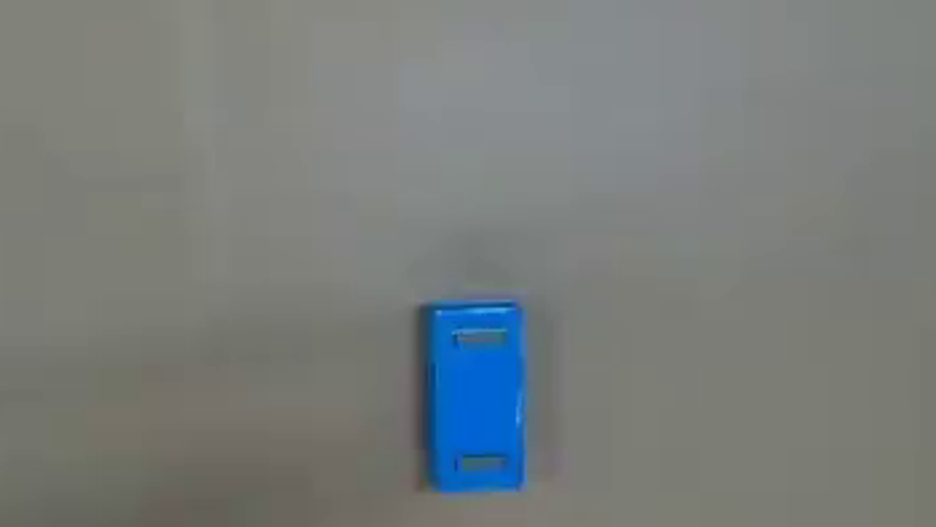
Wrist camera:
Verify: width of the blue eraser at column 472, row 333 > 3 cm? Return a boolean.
True
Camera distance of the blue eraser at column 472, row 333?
59.1 cm.
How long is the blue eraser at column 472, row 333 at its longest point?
11.1 cm.
